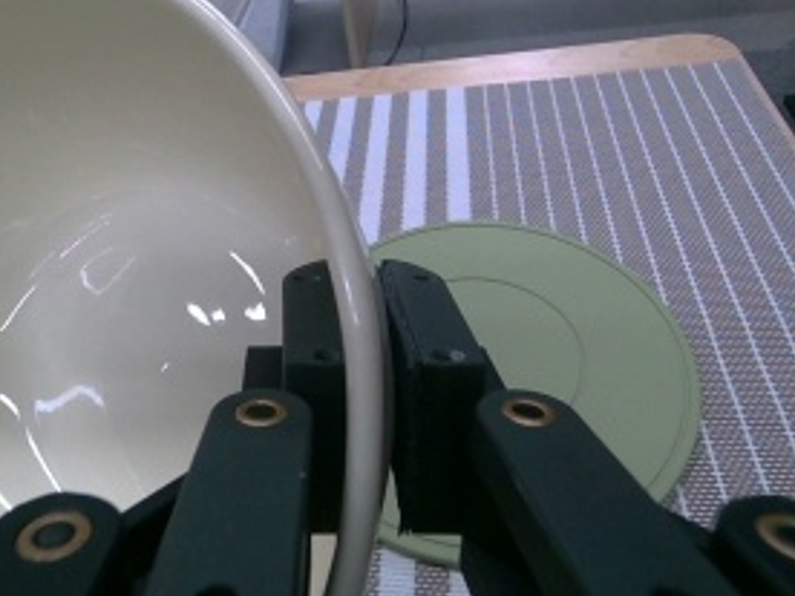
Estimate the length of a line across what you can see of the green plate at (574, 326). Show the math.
Actual span ≈ 13.5 cm
Edges: (438, 229), (698, 425)
Span in the image = √((698 − 438)² + (425 − 229)²) = 326 px
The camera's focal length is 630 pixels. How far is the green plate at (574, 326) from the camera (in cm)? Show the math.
Distance = focal length × actual span / span in the image = 630 × 13.5 / 326 = 26.1 cm
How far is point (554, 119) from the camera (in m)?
0.351
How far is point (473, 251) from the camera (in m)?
0.289
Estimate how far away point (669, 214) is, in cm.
28.8
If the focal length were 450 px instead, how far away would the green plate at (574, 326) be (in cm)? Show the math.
Distance = focal length × actual span / span in the image = 450 × 13.5 / 326 = 18.6 cm
